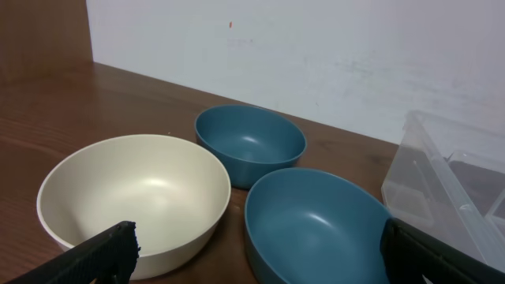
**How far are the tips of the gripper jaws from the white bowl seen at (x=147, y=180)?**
266 mm.

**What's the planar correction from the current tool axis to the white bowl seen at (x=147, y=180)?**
Left by 134 mm, down by 113 mm.

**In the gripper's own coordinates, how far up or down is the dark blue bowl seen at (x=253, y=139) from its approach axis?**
Down by 127 mm.

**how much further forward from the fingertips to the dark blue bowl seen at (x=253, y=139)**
350 mm.

